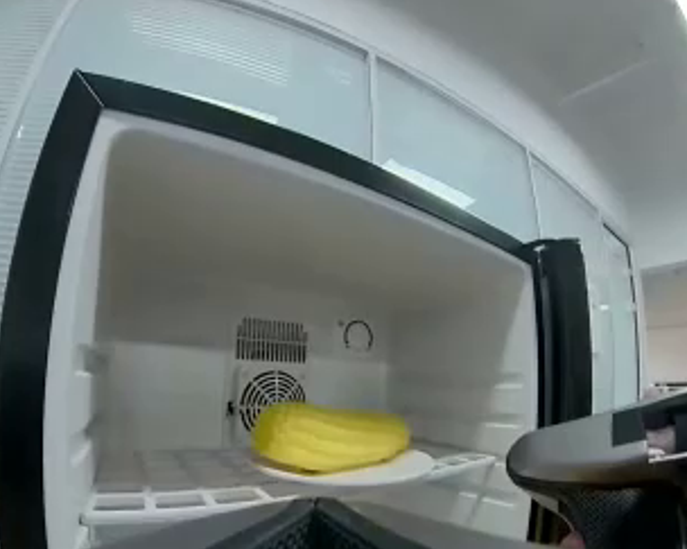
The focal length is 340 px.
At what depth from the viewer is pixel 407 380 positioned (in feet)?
1.362

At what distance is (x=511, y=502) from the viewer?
0.267 m

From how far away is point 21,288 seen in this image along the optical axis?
9.8 centimetres

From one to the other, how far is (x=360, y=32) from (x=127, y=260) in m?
1.577

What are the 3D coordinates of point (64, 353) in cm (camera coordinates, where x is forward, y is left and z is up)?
(10.4, 10.7, -2.7)

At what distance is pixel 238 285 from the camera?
35.5cm

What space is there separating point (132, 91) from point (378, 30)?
1.713 m

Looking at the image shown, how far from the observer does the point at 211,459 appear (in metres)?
0.249

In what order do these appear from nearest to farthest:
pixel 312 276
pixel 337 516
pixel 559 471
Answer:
pixel 337 516, pixel 559 471, pixel 312 276

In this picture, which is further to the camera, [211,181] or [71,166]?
[211,181]

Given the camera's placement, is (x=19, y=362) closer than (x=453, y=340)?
Yes

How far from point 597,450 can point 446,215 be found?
0.183m

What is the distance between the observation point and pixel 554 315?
30.6 cm

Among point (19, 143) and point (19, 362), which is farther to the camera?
point (19, 143)

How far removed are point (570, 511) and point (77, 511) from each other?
24.2 cm

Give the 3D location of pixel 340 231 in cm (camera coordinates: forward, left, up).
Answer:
(24.8, 0.2, 3.1)

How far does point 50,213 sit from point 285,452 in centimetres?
18.6

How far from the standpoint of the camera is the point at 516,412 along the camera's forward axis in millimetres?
294

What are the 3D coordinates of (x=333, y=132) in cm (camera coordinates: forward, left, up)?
(112.9, 2.9, 47.8)

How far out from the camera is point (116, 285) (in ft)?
0.921

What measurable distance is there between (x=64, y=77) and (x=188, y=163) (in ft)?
3.334

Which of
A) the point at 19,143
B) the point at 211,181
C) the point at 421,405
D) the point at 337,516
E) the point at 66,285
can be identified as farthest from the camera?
the point at 19,143

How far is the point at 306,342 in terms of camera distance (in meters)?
0.391
